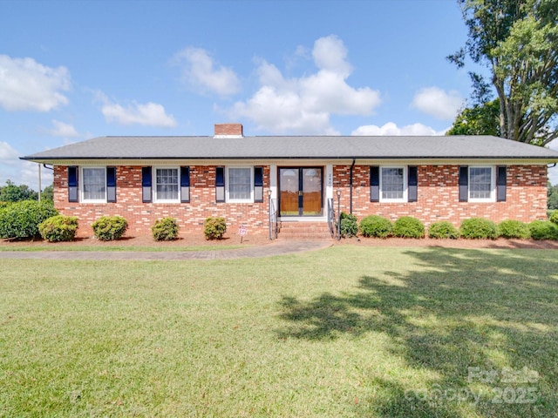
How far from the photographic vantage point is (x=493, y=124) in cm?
2020

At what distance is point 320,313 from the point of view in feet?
13.4

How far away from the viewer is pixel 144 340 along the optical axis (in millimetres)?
3273

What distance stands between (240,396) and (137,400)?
2.62 ft

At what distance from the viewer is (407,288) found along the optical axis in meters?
5.23

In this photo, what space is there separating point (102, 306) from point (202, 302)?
1406 millimetres

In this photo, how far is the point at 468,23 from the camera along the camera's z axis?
17.8 meters

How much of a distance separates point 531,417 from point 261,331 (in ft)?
8.03

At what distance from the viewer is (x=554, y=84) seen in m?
17.0

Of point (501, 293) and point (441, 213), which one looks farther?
point (441, 213)

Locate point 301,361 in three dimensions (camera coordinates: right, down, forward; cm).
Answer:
(21, 147, 286)

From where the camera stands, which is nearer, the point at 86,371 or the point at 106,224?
the point at 86,371

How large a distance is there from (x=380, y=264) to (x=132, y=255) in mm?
6602

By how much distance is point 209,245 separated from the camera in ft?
33.2

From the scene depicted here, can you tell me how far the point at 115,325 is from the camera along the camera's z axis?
3.68 metres

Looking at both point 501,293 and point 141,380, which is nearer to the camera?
point 141,380

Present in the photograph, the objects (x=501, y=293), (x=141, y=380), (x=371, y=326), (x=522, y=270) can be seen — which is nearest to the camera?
(x=141, y=380)

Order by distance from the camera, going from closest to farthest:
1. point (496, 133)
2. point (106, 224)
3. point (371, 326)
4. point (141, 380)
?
1. point (141, 380)
2. point (371, 326)
3. point (106, 224)
4. point (496, 133)

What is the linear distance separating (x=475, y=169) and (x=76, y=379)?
14311mm

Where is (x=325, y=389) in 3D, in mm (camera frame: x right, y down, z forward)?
(385, 1495, 2463)

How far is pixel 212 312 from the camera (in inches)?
162

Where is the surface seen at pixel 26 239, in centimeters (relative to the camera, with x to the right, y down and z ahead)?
(-910, 108, 1074)

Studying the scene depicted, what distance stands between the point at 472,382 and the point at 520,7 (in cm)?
2135
